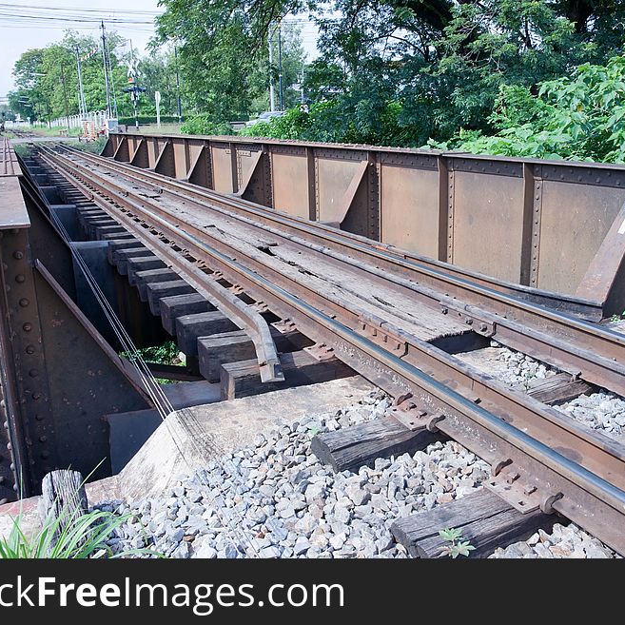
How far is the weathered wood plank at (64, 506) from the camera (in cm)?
314.3
